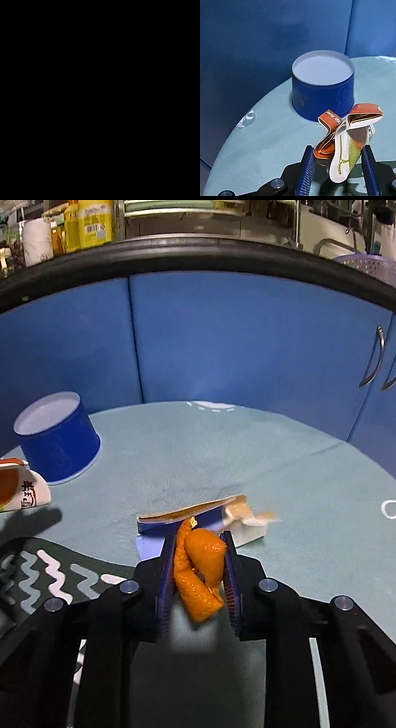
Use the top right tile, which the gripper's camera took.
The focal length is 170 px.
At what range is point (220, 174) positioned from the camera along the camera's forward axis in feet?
0.54

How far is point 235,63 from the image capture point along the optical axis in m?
0.24

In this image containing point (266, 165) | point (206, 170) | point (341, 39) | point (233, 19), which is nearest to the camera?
point (266, 165)

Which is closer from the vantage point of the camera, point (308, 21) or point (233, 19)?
point (233, 19)

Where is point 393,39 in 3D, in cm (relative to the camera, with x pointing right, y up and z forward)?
(18.7, 12.4, 30.0)

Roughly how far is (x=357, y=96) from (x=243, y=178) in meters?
0.17

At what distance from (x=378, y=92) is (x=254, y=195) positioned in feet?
0.70

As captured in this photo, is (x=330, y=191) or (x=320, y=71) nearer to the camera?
(x=330, y=191)

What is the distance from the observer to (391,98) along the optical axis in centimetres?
21.9

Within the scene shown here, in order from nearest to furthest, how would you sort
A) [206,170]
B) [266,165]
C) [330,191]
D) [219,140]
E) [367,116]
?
[367,116]
[330,191]
[266,165]
[219,140]
[206,170]

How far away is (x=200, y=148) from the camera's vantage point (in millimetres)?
340

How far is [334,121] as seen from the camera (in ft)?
0.38

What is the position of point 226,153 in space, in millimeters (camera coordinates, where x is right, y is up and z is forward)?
(-85, -60, 181)

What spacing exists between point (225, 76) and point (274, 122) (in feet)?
0.37

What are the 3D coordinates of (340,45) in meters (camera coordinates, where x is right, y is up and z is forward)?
(0.068, 0.091, 0.282)

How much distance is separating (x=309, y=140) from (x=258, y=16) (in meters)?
0.17

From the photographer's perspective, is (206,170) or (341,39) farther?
(206,170)

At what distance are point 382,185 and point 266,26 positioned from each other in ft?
0.72

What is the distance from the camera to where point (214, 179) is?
0.16 metres

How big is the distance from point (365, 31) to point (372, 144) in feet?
0.66

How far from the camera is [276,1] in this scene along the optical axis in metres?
0.20

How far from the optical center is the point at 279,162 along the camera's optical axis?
169mm

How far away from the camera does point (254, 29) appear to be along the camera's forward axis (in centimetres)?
21.7
